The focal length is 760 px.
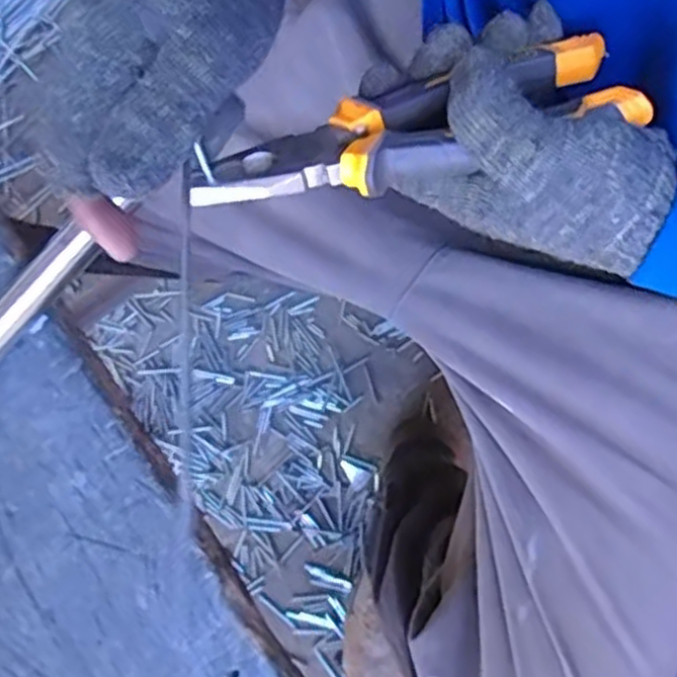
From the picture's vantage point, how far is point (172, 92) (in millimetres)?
277

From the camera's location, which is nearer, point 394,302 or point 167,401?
point 394,302

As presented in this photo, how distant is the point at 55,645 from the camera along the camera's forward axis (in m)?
0.461

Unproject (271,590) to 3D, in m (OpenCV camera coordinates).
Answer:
(-0.068, 0.267, 0.856)

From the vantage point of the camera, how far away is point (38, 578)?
0.464 meters

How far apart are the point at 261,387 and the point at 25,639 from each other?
0.427 m

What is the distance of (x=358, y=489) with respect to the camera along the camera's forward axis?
850 mm

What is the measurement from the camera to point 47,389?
0.467 metres

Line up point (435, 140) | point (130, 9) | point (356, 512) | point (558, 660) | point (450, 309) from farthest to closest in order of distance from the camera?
1. point (356, 512)
2. point (450, 309)
3. point (558, 660)
4. point (435, 140)
5. point (130, 9)

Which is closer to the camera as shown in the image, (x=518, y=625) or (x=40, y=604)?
(x=518, y=625)

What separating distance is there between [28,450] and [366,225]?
0.778 ft

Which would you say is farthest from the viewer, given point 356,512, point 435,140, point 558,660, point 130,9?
point 356,512

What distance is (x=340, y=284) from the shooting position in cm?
46.9

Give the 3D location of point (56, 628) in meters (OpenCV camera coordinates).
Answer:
(-0.157, 0.161, 0.462)

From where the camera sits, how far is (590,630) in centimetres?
35.9

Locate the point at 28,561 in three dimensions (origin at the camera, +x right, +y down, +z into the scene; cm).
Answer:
(-17.4, 12.4, 46.5)

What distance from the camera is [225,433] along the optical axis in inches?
33.88

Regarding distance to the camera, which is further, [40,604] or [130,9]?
[40,604]

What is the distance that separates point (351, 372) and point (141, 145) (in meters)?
0.594

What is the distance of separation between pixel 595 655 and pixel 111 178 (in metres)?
0.295

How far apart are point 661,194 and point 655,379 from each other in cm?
13.5

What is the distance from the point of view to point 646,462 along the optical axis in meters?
0.380

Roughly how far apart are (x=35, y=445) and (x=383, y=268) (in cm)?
22.6
